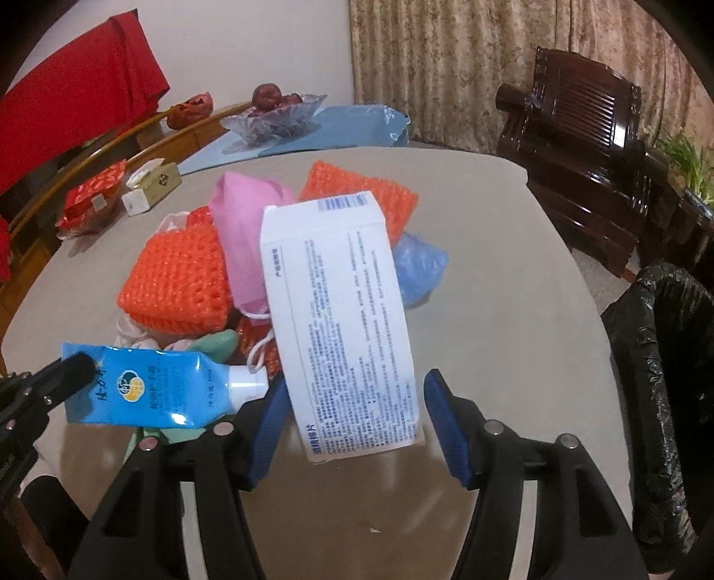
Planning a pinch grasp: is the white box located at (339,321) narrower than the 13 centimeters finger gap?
Yes.
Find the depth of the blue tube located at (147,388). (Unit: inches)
4.4 inches.
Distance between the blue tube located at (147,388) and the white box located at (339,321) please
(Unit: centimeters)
11.4 centimeters.
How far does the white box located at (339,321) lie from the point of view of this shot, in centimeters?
10.6 centimeters.
